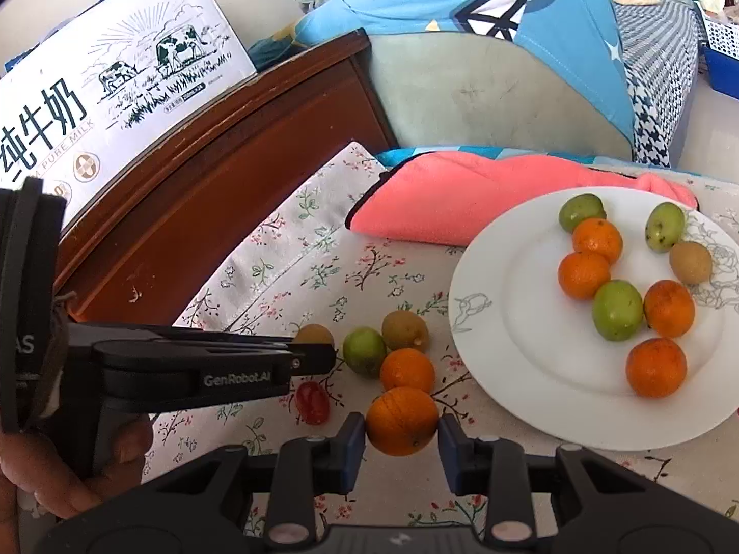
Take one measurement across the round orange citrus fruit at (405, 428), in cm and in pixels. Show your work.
Physical span: about 2.5 cm
Edges: (384, 393), (418, 449)
Apparent span = sqrt((418 - 384)^2 + (449 - 393)^2) = 66 px
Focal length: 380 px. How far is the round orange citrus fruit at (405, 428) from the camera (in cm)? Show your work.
Distance = focal length * physical span / apparent span = 380 * 2.5 / 66 = 14.4 cm
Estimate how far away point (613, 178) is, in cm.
26.3
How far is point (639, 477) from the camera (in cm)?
6.6
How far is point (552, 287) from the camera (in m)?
0.225
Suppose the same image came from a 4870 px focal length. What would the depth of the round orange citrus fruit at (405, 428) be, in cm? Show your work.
Distance = focal length * physical span / apparent span = 4870 * 2.5 / 66 = 184.5 cm
